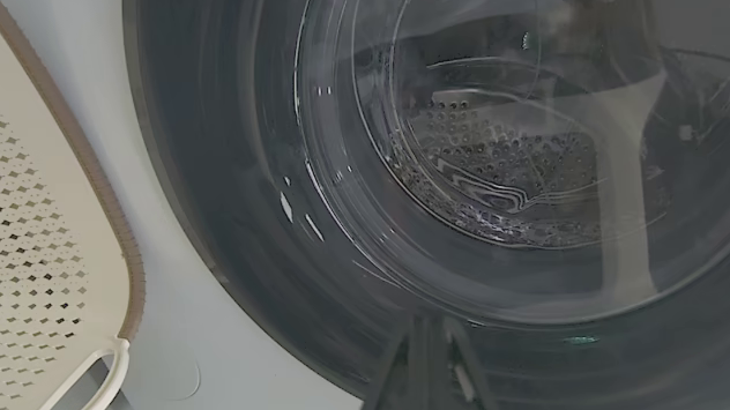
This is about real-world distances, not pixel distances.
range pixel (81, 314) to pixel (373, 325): 9.2 inches
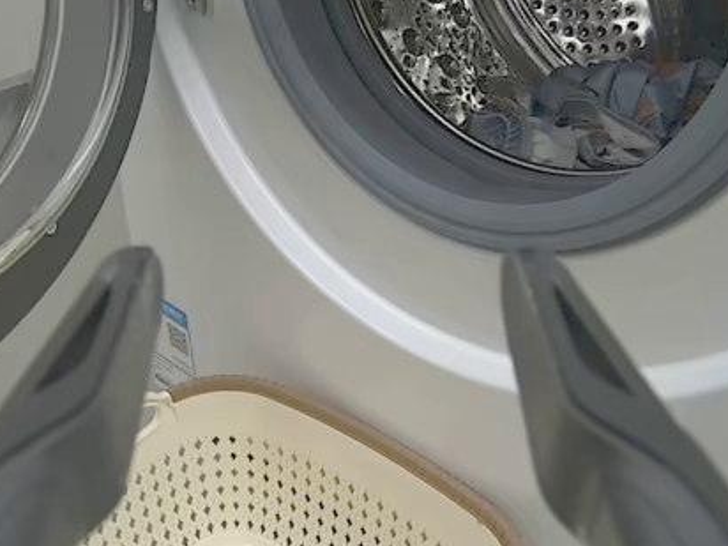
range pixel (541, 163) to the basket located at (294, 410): 9.8 inches
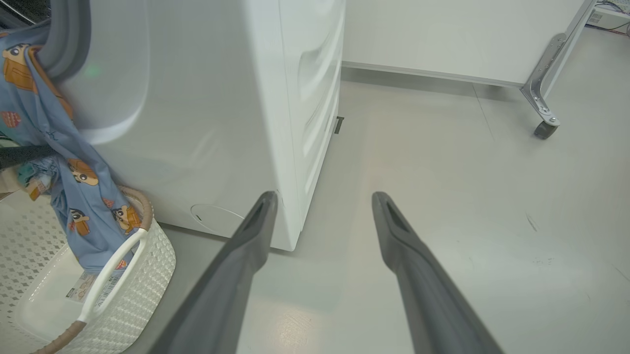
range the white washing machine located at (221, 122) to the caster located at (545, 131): 35.7 inches
